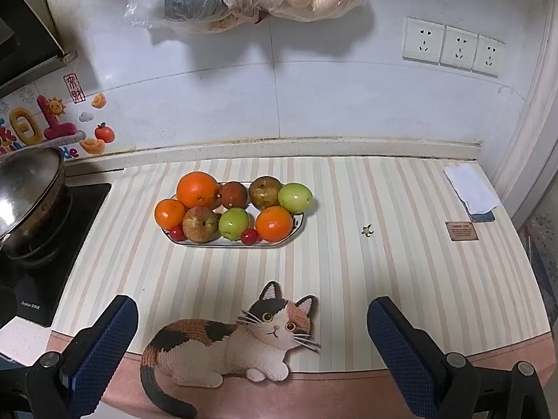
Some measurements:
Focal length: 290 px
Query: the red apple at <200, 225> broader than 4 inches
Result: nope
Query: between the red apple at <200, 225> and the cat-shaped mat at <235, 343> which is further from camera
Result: The farther one is the red apple.
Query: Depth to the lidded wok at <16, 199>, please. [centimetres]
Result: The depth is 45.2 centimetres.
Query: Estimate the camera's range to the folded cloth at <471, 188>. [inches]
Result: That's 20.0 inches.
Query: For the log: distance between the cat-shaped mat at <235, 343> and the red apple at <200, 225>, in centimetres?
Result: My estimate is 20.6 centimetres.
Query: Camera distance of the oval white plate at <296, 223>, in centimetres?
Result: 51.1 centimetres from the camera.
